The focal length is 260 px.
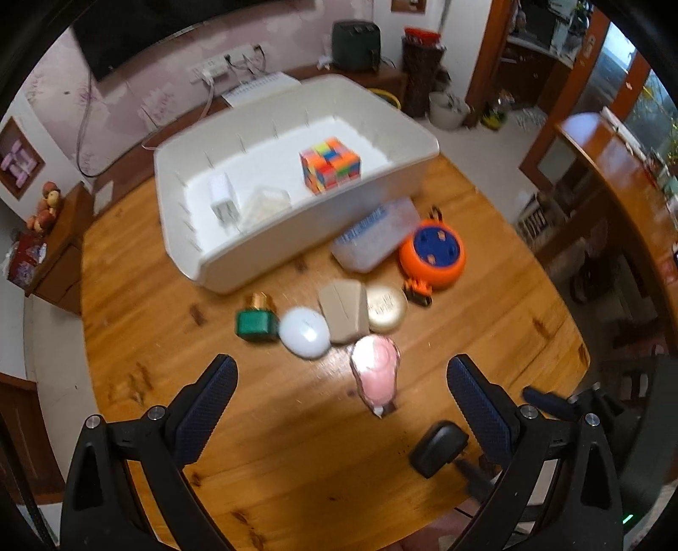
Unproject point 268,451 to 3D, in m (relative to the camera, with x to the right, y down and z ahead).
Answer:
(-0.071, 0.168, 0.215)

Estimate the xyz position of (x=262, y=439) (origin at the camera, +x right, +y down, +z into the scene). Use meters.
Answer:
(-0.077, 0.157, 0.220)

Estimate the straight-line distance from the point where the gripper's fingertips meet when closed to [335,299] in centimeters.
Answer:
11.5

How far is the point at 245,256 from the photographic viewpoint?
0.23m

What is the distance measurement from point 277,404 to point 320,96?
1.455ft

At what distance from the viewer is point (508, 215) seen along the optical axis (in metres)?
1.11

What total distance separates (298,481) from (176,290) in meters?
0.26

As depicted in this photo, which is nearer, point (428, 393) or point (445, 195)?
point (428, 393)

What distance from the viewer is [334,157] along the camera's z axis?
0.28 meters

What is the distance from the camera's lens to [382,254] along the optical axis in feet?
0.81

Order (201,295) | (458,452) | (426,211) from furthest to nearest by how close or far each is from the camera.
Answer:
(426,211)
(201,295)
(458,452)

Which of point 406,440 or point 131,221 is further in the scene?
point 131,221

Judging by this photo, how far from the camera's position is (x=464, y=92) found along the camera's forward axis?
1.18 m

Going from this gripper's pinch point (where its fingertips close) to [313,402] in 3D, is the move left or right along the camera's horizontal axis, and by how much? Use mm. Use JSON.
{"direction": "left", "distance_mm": 25}

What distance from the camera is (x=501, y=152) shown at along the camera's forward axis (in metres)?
1.30

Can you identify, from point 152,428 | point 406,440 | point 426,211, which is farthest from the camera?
point 426,211

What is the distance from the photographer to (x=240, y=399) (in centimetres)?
23.5

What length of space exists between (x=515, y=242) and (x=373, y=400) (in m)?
0.28

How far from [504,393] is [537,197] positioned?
1.23 metres

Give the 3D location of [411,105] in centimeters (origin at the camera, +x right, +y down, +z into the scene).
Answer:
(43.2, -107.3, 126.4)

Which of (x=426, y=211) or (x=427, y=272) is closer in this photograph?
(x=427, y=272)

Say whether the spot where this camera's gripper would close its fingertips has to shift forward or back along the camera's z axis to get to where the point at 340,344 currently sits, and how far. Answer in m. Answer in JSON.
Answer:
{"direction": "forward", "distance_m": 0.127}

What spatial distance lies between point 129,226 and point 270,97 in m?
0.31

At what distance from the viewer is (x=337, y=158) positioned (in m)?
0.28

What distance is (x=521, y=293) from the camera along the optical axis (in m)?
0.27

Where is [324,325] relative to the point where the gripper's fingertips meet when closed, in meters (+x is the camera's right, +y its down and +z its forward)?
(-0.014, 0.005, 0.112)

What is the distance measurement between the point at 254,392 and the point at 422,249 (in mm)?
227
